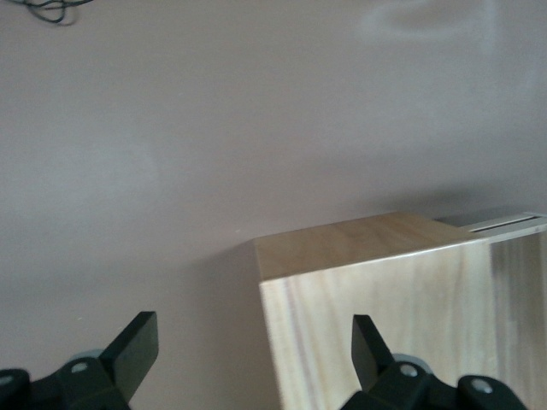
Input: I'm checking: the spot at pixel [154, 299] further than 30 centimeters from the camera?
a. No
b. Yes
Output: b
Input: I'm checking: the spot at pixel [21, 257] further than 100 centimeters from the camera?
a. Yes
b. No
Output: b
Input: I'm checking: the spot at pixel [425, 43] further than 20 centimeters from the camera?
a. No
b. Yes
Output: b
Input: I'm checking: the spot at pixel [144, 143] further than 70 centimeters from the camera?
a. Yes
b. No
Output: b
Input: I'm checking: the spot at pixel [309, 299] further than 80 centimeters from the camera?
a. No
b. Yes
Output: a
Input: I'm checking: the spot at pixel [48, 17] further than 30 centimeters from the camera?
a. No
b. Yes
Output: b
